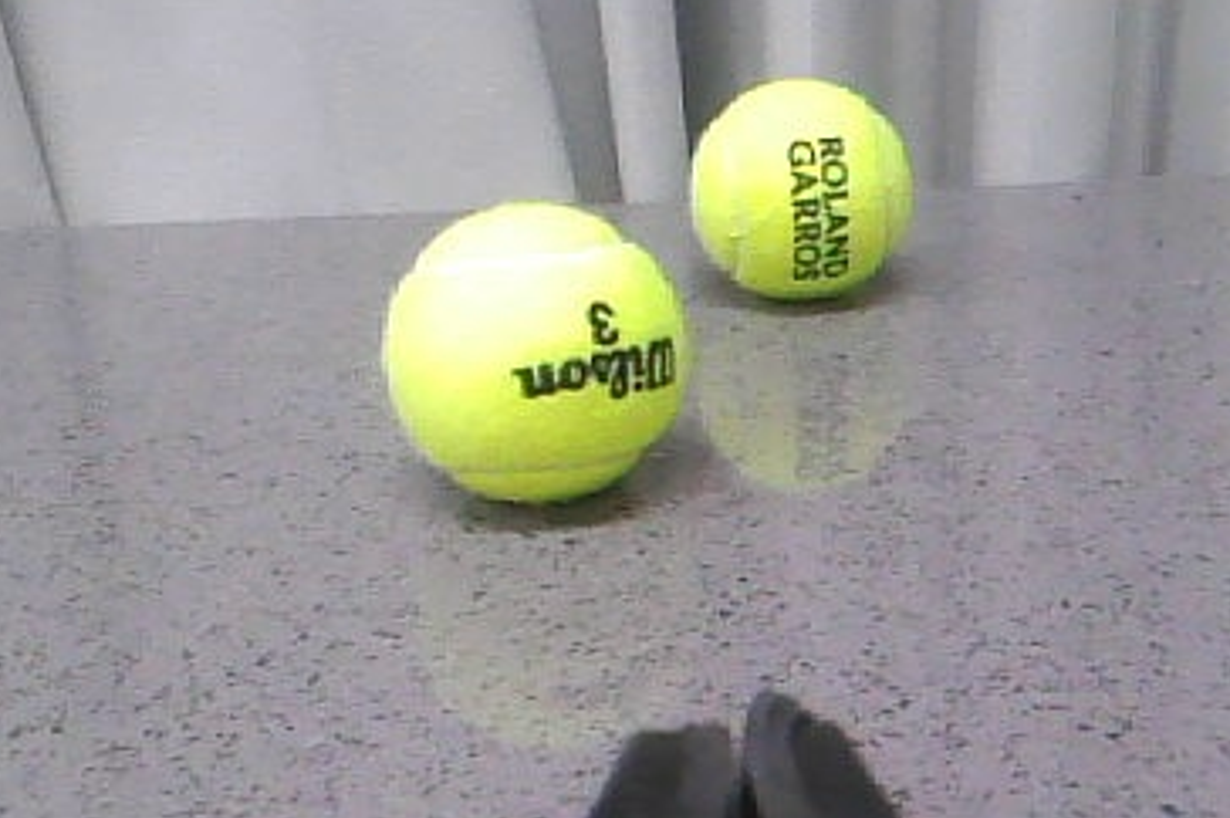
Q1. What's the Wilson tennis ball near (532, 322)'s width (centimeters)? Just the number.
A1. 6.6

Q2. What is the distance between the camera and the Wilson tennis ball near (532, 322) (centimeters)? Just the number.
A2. 34.6

